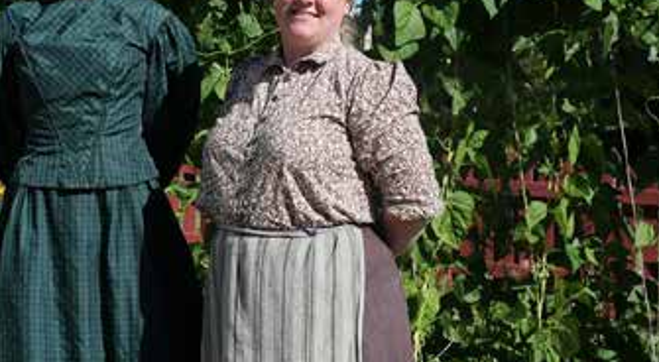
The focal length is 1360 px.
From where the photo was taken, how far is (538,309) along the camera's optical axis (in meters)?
3.91

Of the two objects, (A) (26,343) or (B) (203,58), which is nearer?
(A) (26,343)

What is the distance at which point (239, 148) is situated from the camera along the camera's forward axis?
8.87 feet

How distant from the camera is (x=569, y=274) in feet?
13.0

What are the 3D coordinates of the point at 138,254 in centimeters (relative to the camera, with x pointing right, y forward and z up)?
(-42, 296, -16)

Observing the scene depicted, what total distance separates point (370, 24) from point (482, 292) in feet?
2.88

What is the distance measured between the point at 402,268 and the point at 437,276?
0.15m

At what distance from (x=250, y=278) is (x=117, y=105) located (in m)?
0.54

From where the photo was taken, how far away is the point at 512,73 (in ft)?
12.4

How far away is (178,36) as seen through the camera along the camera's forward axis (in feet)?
10.0

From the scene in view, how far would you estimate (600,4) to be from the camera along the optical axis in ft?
11.6

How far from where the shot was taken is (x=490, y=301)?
4034 millimetres

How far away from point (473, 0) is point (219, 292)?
1.35 metres

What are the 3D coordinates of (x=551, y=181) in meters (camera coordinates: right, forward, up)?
(0.63, 3.89, 0.00)

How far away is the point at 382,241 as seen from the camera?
109 inches

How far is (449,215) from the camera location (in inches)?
149

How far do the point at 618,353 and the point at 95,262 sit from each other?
1739mm

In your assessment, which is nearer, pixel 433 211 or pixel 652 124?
pixel 433 211

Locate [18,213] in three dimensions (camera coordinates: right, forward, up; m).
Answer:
(-0.69, 2.97, -0.07)

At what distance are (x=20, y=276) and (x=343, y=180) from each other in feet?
2.62

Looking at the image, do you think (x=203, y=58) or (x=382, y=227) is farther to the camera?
(x=203, y=58)
